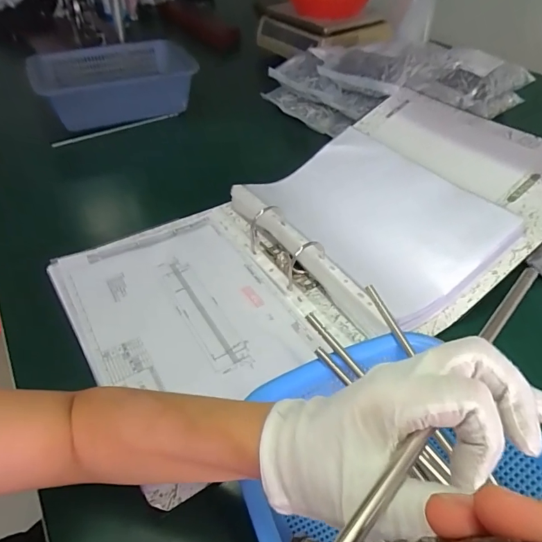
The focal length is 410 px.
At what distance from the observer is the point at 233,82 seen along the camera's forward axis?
88.6 cm

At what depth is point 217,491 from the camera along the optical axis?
1.082 ft

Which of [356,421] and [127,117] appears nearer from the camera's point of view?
[356,421]

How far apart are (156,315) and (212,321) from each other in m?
0.062

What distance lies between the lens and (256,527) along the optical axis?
0.844 feet

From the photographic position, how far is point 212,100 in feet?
2.734

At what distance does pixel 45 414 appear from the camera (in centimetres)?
28.8

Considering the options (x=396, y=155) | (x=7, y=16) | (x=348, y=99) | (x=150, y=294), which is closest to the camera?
(x=150, y=294)

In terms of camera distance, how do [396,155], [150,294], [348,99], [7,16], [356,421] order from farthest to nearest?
1. [7,16]
2. [348,99]
3. [396,155]
4. [150,294]
5. [356,421]

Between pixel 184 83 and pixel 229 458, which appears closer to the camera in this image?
pixel 229 458

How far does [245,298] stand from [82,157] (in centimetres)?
43.3

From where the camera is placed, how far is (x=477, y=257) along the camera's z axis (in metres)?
0.482

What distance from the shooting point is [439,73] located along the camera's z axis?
2.330ft

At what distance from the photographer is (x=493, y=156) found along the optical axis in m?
0.560

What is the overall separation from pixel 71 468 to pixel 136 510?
0.209 feet

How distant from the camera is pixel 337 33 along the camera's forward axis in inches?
35.86

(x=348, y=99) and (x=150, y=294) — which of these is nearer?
(x=150, y=294)

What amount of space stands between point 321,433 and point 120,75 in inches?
31.58

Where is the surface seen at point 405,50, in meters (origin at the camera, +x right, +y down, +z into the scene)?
(0.225, -0.369, 0.690)

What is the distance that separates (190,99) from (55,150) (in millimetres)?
276

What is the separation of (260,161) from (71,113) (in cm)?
34.3

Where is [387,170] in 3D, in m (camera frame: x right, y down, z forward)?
(0.160, -0.137, 0.569)

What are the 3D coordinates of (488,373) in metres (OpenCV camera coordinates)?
(0.100, 0.047, 0.191)
